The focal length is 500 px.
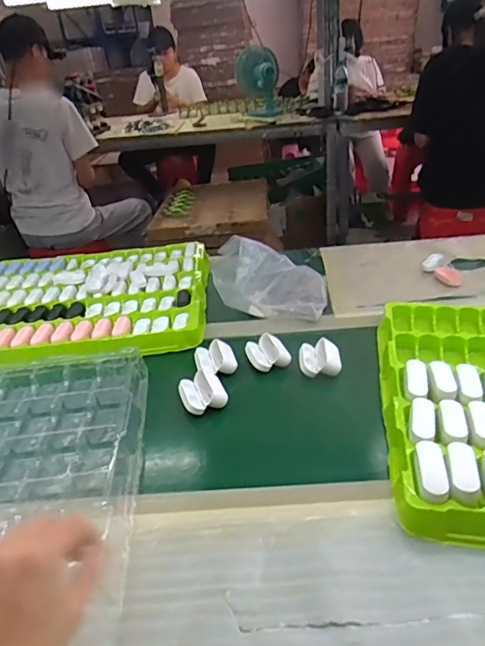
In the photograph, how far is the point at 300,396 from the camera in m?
0.65

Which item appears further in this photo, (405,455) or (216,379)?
(216,379)

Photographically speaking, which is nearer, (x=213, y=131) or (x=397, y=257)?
(x=397, y=257)

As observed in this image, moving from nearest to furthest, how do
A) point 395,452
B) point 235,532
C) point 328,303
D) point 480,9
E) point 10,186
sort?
1. point 235,532
2. point 395,452
3. point 328,303
4. point 480,9
5. point 10,186

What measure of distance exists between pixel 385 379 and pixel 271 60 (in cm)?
240.7

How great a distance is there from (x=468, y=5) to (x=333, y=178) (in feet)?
2.95

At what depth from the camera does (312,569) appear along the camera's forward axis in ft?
1.38

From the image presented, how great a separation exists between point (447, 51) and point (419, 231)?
730mm

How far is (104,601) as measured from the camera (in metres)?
0.40

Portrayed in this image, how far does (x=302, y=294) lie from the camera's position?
0.85 meters

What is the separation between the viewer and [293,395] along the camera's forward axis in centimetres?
65.3

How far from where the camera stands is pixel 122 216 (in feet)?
7.74

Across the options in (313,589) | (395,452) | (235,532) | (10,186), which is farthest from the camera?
(10,186)

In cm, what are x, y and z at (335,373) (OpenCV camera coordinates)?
(12.4, 6.7, 66.6)

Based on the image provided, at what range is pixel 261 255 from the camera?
789mm

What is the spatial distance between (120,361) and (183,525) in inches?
11.02

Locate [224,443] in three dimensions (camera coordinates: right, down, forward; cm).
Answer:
(-2.3, 15.0, 62.1)

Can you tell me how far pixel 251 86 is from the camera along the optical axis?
2647mm

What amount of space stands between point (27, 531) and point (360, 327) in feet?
1.82

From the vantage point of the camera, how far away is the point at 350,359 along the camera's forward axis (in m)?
0.69

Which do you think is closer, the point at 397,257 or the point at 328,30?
the point at 397,257

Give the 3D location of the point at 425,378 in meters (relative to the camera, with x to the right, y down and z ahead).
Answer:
(0.215, 0.065, 0.586)

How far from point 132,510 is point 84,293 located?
505 mm
